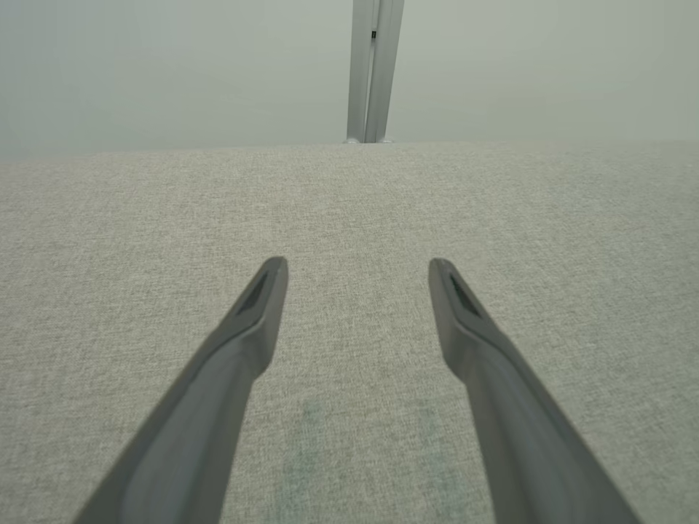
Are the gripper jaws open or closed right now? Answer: The jaws are open with nothing between them.
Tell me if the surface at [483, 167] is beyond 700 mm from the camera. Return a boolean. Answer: False
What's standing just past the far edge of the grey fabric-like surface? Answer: a silver metal post
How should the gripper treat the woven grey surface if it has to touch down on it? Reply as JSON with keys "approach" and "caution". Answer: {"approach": "come down slowly with light contact", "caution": "don't drag the fingertips, they could snag or scuff the weave"}
